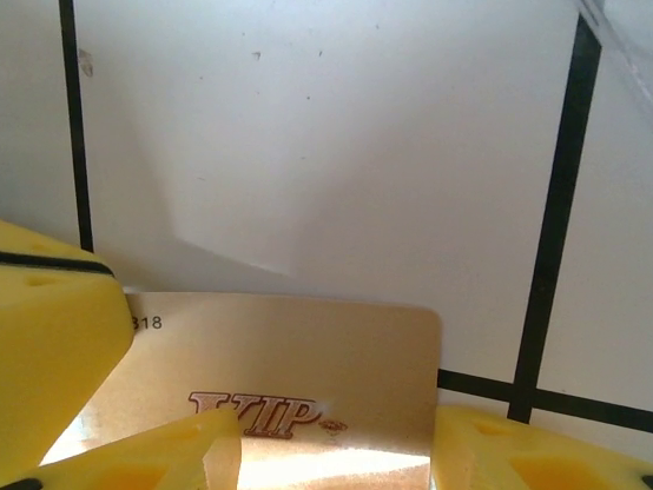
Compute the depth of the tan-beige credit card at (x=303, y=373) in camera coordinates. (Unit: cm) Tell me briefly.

Somewhere near 9.6 centimetres.

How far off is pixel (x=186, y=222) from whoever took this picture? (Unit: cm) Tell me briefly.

Roughly 9.9 centimetres from the viewpoint.

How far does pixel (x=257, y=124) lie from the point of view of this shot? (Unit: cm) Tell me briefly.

The depth is 8.9 centimetres.

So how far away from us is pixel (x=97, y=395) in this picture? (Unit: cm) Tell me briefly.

It's about 11.2 centimetres away.

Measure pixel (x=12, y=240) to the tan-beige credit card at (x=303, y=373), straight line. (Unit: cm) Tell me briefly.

approx 6.4 centimetres

